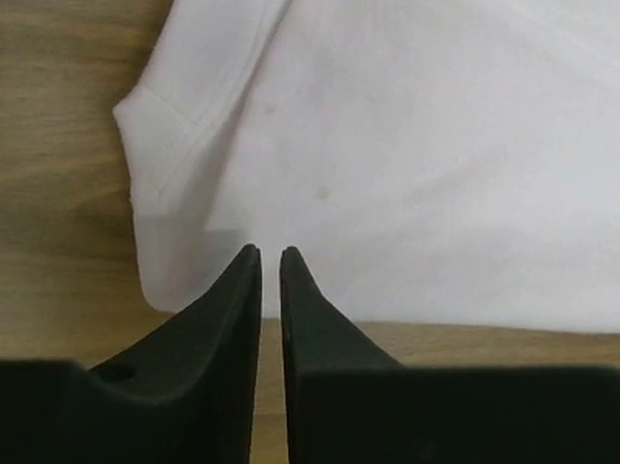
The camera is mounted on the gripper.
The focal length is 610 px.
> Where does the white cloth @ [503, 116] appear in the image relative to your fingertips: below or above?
above
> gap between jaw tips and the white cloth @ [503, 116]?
about 3.4 inches
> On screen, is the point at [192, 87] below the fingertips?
no
